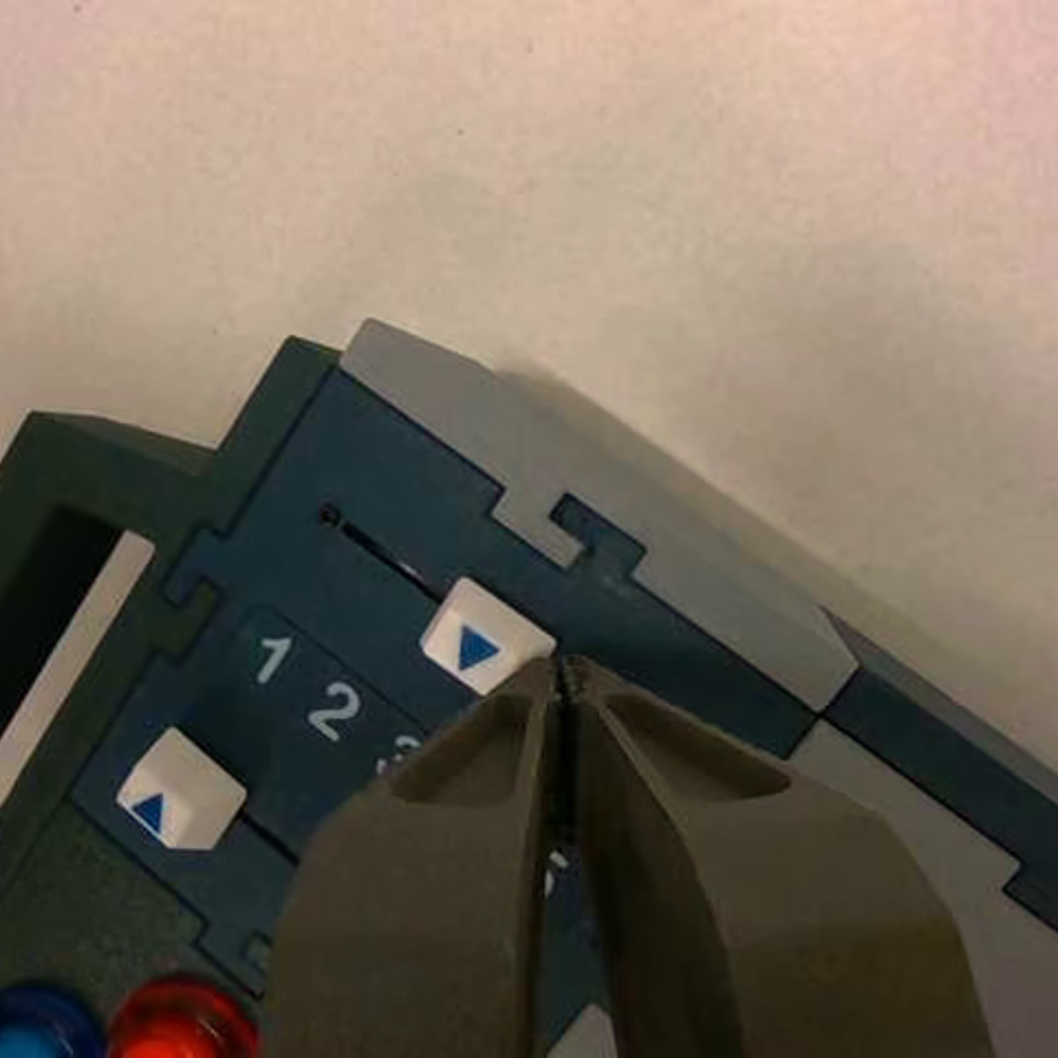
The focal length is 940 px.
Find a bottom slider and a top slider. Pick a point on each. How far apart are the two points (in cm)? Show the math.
Bottom slider: at (181, 790), depth ≈ 16.0 cm
Top slider: at (486, 644), depth ≈ 15.7 cm
Offset across the image ≈ 5.8 cm
Depth offset = 16.0 - 15.7 = 0.3 cm
Total distance = sqrt(offset across the image^2 + depth offset^2) = sqrt(5.8^2 + 0.3^2) = 5.8 cm
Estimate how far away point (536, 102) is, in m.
0.24
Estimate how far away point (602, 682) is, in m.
0.12
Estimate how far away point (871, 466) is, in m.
0.22
